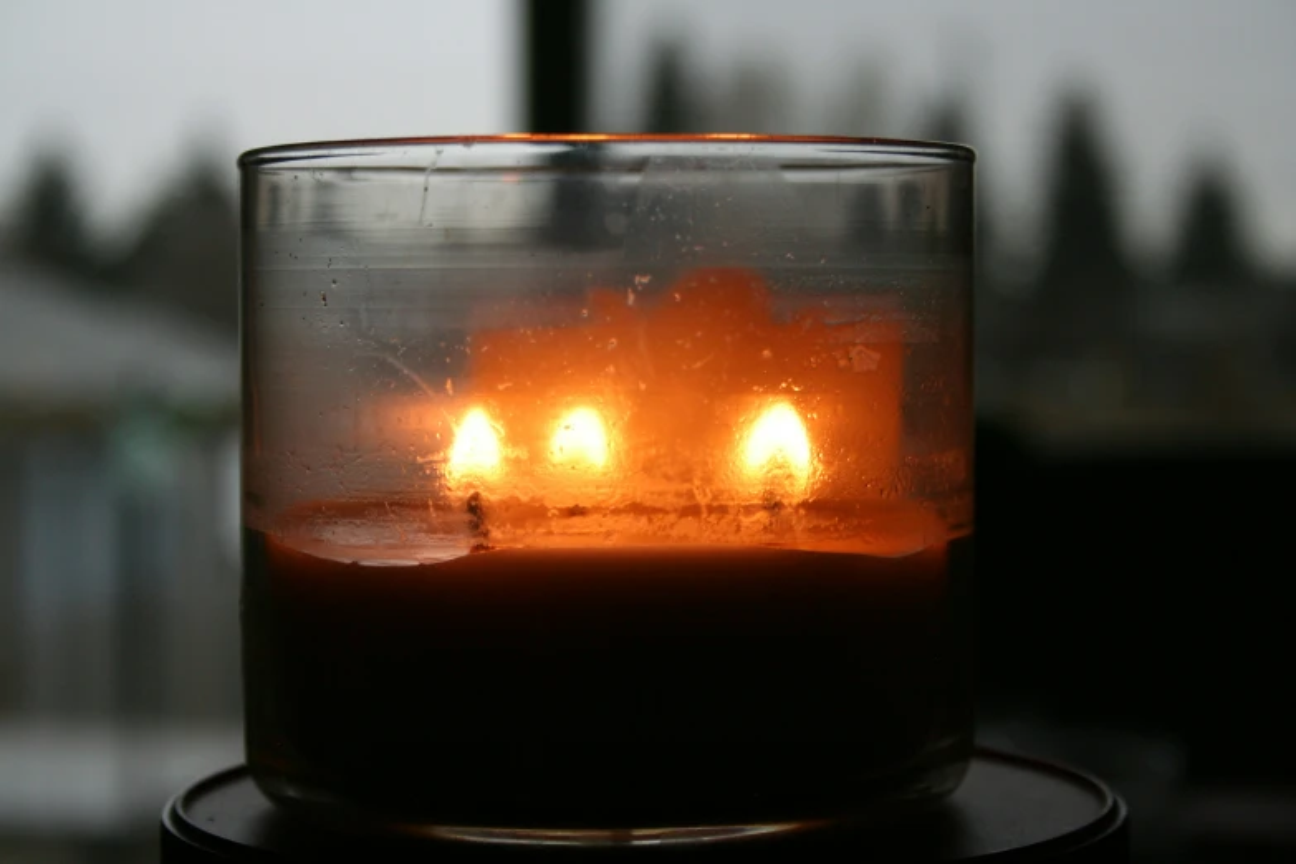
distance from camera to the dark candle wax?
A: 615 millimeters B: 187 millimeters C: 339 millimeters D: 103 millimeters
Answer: C
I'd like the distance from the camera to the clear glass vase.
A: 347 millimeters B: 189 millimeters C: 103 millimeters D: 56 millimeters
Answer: A
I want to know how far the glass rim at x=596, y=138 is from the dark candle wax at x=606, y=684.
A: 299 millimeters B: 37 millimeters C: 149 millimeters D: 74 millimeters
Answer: D
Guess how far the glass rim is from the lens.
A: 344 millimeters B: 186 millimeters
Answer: A
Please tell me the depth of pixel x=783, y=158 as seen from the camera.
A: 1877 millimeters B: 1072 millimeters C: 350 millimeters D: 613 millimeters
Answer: C
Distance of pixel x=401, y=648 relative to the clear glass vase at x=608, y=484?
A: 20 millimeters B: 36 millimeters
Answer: B
